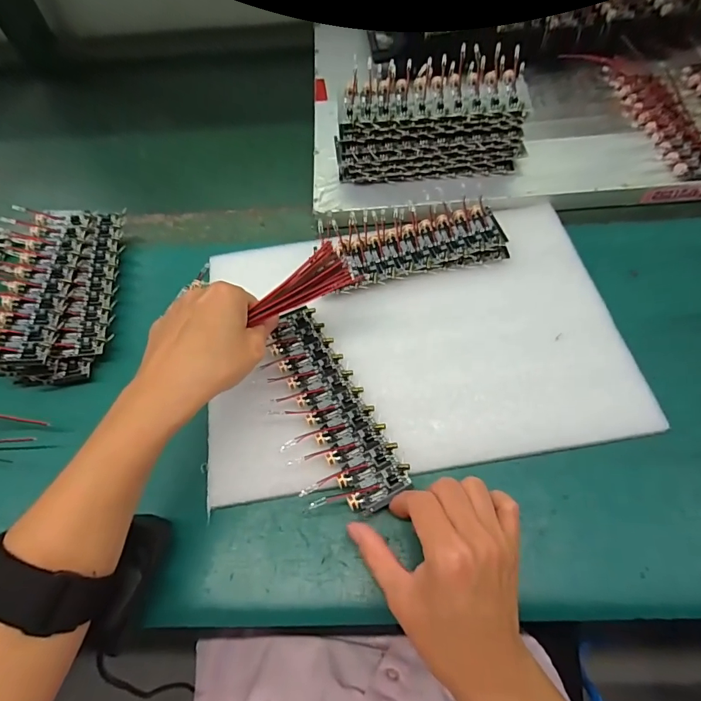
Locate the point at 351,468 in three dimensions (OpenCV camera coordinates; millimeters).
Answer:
(1, 78, 281)

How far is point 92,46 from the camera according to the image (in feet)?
2.000

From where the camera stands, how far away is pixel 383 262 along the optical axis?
1.171 feet

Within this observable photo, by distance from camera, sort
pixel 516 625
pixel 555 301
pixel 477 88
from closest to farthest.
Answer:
1. pixel 516 625
2. pixel 555 301
3. pixel 477 88

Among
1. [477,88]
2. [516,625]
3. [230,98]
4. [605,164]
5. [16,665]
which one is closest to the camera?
[16,665]

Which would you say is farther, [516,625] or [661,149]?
[661,149]

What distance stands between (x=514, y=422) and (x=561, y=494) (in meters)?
0.055

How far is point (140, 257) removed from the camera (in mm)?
407

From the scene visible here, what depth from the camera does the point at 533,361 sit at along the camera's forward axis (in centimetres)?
31.9

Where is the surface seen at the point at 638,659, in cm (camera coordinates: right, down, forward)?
(62.9, 67.5, 92.5)

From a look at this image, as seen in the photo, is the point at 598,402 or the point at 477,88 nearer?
the point at 598,402

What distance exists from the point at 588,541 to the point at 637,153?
0.364 meters

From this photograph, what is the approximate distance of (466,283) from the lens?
1.161 feet

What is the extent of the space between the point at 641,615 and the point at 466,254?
271 millimetres

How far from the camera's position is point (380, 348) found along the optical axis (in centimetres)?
32.8

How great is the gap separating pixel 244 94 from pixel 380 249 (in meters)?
0.377

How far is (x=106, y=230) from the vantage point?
0.402 metres

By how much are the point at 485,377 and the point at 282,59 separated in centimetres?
54.1

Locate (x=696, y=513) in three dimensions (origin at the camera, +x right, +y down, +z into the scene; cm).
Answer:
(22.3, 10.5, 27.3)

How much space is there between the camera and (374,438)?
11.52 inches

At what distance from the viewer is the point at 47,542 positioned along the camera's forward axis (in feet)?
0.645

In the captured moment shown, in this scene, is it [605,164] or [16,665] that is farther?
[605,164]

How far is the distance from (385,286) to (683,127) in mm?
340
